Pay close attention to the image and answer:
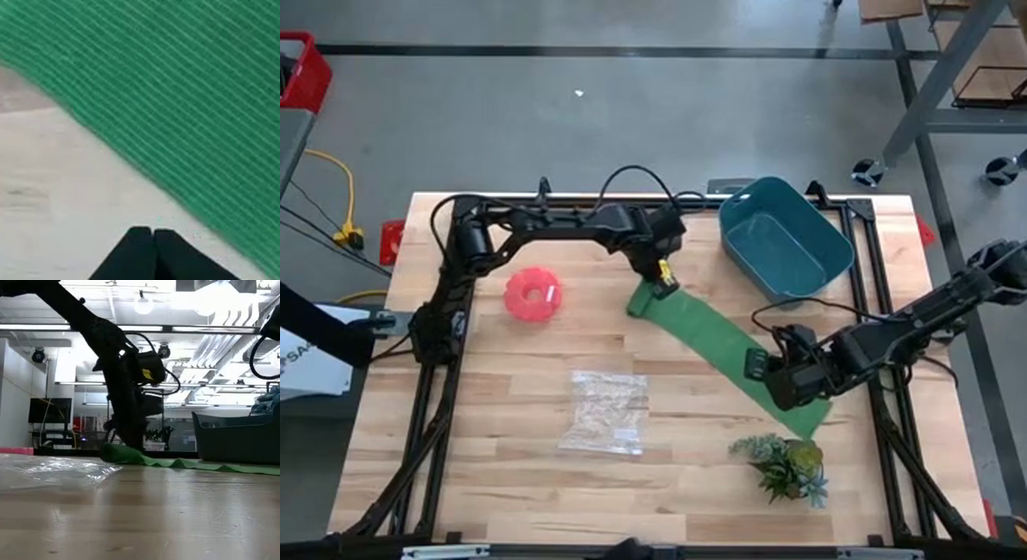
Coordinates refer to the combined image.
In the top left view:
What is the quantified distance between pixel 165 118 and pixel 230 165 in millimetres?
26

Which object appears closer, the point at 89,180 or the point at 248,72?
the point at 248,72

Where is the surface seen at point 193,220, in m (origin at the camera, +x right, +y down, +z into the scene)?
(0.018, 0.027, 0.182)

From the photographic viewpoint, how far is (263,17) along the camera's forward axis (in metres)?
0.16

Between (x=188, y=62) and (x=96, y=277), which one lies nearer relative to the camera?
(x=96, y=277)

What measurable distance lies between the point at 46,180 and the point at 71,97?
0.03 m

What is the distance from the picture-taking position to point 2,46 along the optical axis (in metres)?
0.20

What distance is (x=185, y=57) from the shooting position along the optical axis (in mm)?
171

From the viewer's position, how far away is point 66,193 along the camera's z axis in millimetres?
199

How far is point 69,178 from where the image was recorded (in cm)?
19.7

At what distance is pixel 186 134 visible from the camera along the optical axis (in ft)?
0.58

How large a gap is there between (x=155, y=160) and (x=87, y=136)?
2.6 centimetres

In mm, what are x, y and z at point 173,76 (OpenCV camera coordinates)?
(10, -20, 174)

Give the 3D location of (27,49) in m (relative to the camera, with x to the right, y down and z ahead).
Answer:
(-0.040, -0.032, 0.192)

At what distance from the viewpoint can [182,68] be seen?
17.2cm

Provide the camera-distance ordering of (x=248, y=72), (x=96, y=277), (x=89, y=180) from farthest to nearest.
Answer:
(x=89, y=180), (x=248, y=72), (x=96, y=277)

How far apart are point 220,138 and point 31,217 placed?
0.268 ft

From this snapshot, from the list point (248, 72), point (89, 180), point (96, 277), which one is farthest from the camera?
point (89, 180)

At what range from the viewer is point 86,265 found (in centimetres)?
20.2

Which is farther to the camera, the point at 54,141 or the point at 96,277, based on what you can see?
the point at 54,141

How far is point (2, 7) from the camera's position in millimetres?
193
